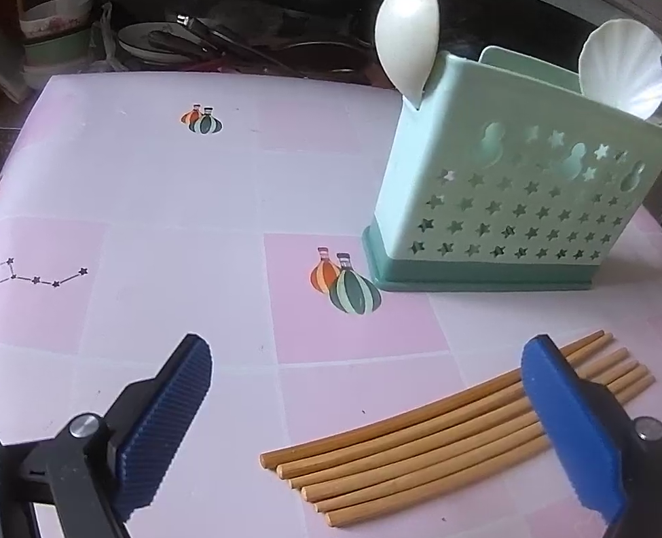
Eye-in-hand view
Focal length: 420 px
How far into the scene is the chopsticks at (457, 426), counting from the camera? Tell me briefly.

It's 19 centimetres away.

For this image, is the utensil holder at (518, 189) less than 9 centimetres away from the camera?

No.

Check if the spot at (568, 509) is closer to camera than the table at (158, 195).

Yes.

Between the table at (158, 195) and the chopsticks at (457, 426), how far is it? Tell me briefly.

Estimated: 24 centimetres.

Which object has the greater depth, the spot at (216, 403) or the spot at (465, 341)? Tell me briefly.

The spot at (465, 341).

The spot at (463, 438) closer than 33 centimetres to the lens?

Yes.

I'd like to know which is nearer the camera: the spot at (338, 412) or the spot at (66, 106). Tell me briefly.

The spot at (338, 412) is closer to the camera.

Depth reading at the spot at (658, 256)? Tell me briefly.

That's 34 centimetres.

